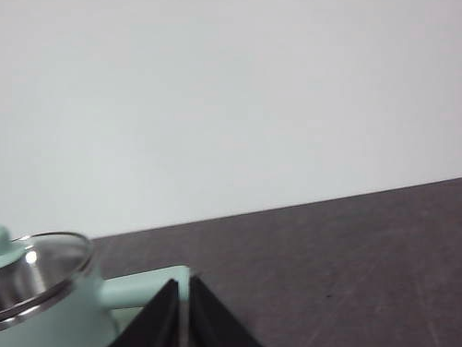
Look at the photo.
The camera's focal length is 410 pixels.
Sorting detections by x descending, would the pot at <6, 325> come before or after an object sitting exactly at the image centre?
a. before
b. after
Answer: b. after
Is the horizontal gap from the lid to the right edge bigger than half the image width?
a. yes
b. no
Answer: a. yes
Gripper's trailing side when heading for the lid, camera view: left or right?
a. left
b. right
Answer: b. right
With col = int(2 * x / width), which index would the pot at <6, 325> get, column 0 or column 1?
a. column 1
b. column 0
Answer: b. column 0
